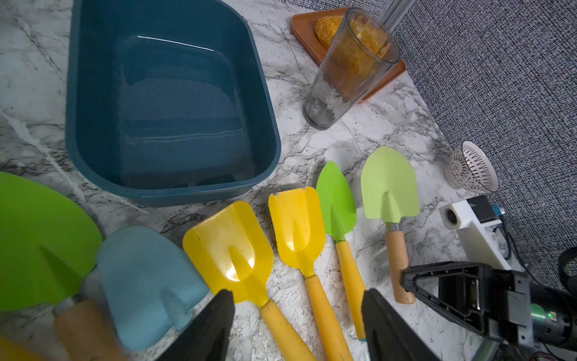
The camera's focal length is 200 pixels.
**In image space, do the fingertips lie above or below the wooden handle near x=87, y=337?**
In the camera image, the fingertips are above the wooden handle near x=87, y=337.

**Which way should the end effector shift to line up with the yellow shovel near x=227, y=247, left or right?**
It's left for the yellow shovel near x=227, y=247.

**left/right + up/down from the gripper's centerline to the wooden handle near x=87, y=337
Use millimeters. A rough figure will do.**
140 mm to the left and 60 mm down, then it's aligned.

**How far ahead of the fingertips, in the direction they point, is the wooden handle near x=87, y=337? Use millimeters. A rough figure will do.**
That'd be 15 mm.

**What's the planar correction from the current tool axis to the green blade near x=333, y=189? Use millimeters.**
To line the gripper up with the green blade near x=333, y=189 in its own frame, it should move 57 mm to the right and 51 mm down.

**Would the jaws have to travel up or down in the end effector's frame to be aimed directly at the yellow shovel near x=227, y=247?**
To aim directly at the yellow shovel near x=227, y=247, the end effector must shift, in its own frame, down.

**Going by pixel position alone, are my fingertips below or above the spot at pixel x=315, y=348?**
In the photo, the fingertips are above the spot at pixel x=315, y=348.

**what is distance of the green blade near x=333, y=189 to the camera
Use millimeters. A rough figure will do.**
Its depth is about 292 mm.

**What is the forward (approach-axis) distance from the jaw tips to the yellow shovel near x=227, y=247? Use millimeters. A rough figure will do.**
Roughly 89 mm.

